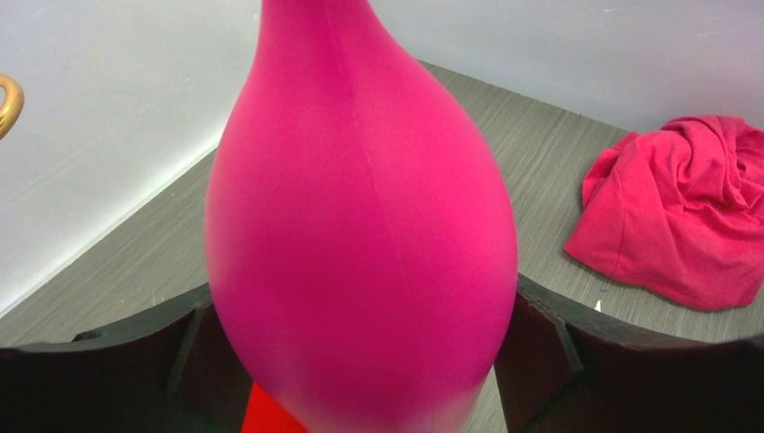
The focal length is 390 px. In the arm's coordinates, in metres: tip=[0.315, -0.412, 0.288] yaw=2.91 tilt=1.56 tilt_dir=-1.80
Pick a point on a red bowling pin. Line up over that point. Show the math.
Red bowling pin: at (359, 225)
Going straight down, the gripper lands at: (407, 420)
Gap right in the picture ≈ 0.005 m (measured parallel to the ground, though from here the point appears left of the landing spot)
Gap up in the picture ≈ -0.039 m (measured parallel to the ground, though from here the point appears above the landing spot)
Picture right, in the arm's axes = (cos(yaw), sin(yaw)) = (cos(2.91), sin(2.91)) = (-0.973, 0.230)
Picture up, in the arm's axes = (-sin(yaw), cos(yaw)) = (-0.230, -0.973)
Move = gap right * picture right + gap up * picture up = 0.005 * (-0.973, 0.230) + (-0.039) * (-0.230, -0.973) = (0.004, 0.039) m
Target = tip + move = (0.315, -0.412) + (0.004, 0.039) = (0.319, -0.373) m
Length of the move = sqrt(0.004^2 + 0.039^2) = 0.039 m
Lined up before the move (within 0.02 m)? 0.039 >= 0.02, so no
